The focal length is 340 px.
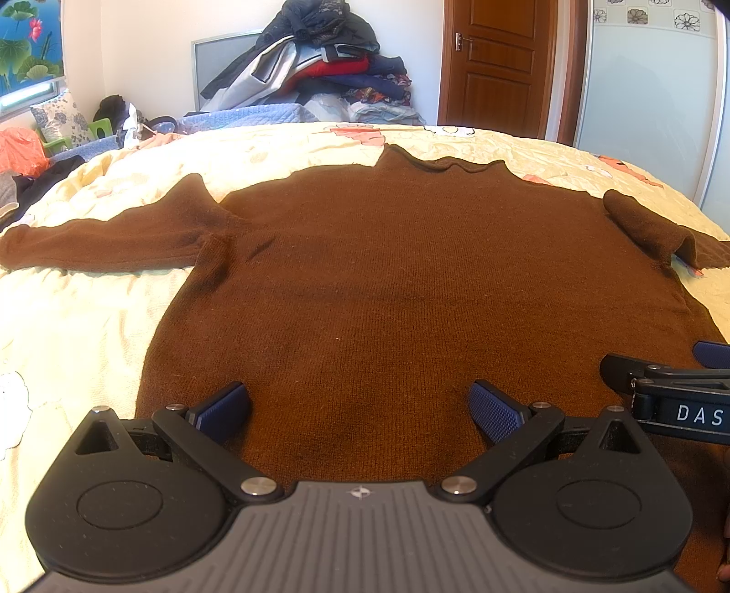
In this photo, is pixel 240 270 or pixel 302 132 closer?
pixel 240 270

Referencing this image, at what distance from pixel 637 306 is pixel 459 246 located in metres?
0.15

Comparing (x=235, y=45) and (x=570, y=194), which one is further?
(x=235, y=45)

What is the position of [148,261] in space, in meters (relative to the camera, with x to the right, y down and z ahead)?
(-0.159, -0.033, 0.222)

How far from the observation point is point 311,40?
4.750 feet

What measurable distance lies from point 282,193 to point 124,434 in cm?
28.0

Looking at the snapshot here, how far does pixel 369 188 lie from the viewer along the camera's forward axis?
321mm

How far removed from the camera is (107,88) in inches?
70.63

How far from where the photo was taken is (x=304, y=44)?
1.46m

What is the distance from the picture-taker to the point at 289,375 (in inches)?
6.02

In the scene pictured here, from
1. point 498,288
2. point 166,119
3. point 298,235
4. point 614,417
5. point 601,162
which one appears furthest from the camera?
point 166,119

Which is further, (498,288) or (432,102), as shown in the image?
(432,102)

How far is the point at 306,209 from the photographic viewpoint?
283 mm

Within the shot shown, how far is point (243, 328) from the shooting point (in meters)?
0.17

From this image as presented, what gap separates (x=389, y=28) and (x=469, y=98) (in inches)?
29.86

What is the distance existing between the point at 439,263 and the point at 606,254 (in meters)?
0.17

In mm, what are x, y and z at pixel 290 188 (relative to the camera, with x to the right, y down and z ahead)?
(-67, -113, 317)

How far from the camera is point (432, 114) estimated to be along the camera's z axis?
7.028 ft

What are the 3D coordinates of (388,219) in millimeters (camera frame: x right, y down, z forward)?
(24, -69, 271)

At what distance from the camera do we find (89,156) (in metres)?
0.80

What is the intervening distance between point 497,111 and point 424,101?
1.850ft

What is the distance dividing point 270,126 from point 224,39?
6.536ft

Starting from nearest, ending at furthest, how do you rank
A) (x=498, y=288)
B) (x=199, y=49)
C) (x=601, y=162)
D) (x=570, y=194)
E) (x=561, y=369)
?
1. (x=561, y=369)
2. (x=498, y=288)
3. (x=570, y=194)
4. (x=601, y=162)
5. (x=199, y=49)
